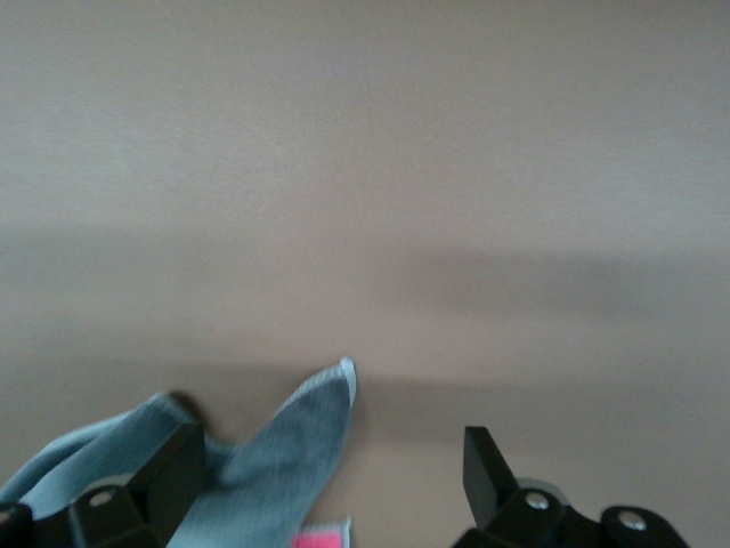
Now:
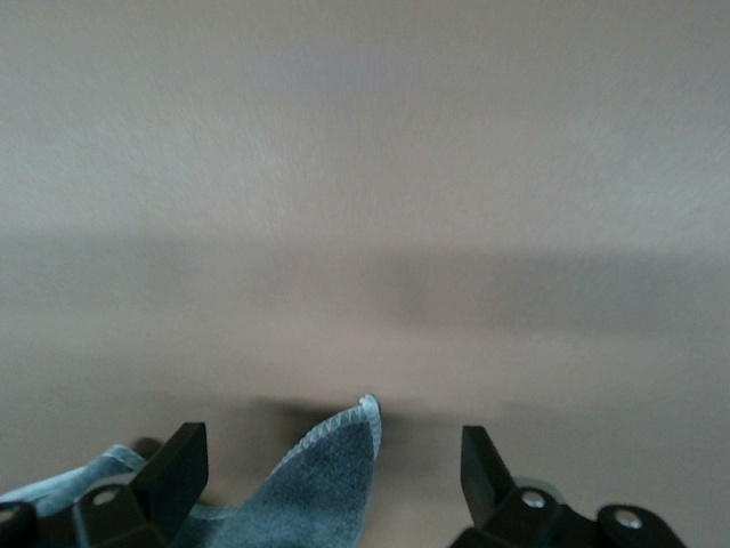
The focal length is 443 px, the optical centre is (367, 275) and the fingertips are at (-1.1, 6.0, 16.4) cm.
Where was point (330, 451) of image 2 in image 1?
[317, 398]
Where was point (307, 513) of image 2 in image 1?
[300, 442]
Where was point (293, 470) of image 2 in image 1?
[289, 413]
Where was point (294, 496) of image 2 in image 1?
[289, 432]
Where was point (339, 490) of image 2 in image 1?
[323, 427]
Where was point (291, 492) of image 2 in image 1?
[287, 429]
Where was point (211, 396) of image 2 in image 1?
[225, 358]
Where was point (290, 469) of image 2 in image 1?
[286, 413]
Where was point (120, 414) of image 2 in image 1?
[157, 372]
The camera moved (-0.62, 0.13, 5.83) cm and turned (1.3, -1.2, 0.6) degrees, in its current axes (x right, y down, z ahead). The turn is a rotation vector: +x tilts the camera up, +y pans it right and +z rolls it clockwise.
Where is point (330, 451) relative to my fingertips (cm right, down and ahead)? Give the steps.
Match in image 1: (317, 398)
Lens distortion: small
Corrected for the turn = (317, 398) rotated by (-1.3, 1.2, -0.6) degrees = (327, 409)
Parallax in y = 409 − 451 = -42 px
Pixels from centre = 409 − 275 = 134 px
Depth = (focal length × move down − pixels from centre × move ahead) ÷ parallax = (443 × 0.13 − 134 × 5.83) ÷ (-42) = (57.59 − 781.22) ÷ (-42) = -723.63 ÷ (-42) = 17.2 cm
Right of the camera = (x − centre x) × depth ÷ focal length = (330 − 367) × 17.2 ÷ 443 = -1.4 cm
Down from the camera = (y − centre y) × depth ÷ focal length = (451 − 275) × 17.2 ÷ 443 = 6.8 cm
From the fingertips = (right, down, depth) − fingertips = (-1.4, 6.8, 17.2) − (-1.1, 6.0, 16.4) = (-0.3, 0.8, 0.8) cm
If I closed now, would that point be between the fingertips? maybe
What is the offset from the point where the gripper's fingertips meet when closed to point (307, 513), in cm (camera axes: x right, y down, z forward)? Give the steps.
Match in image 1: (300, 442)
Lens distortion: small
Corrected for the turn = (300, 442) rotated by (-1.3, 1.2, -0.6) degrees = (311, 454)
Parallax in y = 454 − 513 = -59 px
Pixels from centre = 454 − 275 = 179 px
Depth = (focal length × move down − pixels from centre × move ahead) ÷ parallax = (443 × 0.13 − 179 × 5.83) ÷ (-59) = (57.59 − 1043.57) ÷ (-59) = -985.98 ÷ (-59) = 16.7 cm
Right of the camera = (x − centre x) × depth ÷ focal length = (307 − 367) × 16.7 ÷ 443 = -2.3 cm
Down from the camera = (y − centre y) × depth ÷ focal length = (513 − 275) × 16.7 ÷ 443 = 9.0 cm
From the fingertips = (right, down, depth) − fingertips = (-2.3, 9.0, 16.7) − (-1.1, 6.0, 16.4) = (-1.2, 3.0, 0.3) cm
If I closed now, would that point be between the fingertips? no
